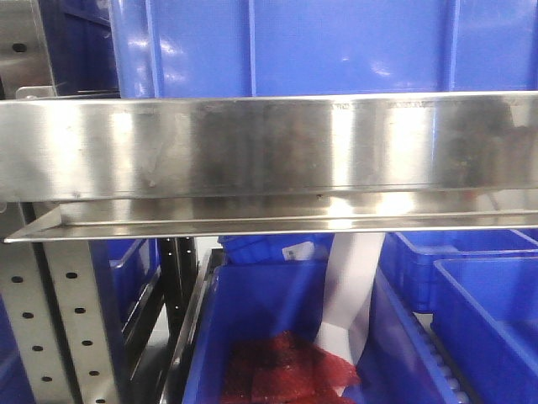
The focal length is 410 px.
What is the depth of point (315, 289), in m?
0.914
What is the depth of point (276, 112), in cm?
28.4
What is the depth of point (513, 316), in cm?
97.6
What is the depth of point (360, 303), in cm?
87.2
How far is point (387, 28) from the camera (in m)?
0.287
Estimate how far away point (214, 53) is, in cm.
28.6
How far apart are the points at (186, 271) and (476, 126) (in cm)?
109.6
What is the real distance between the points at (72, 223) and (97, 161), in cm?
7.2
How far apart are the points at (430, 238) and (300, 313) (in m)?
0.657
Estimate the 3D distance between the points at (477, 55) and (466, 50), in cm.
0.8
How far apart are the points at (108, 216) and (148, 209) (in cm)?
3.3
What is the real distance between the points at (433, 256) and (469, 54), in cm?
77.2
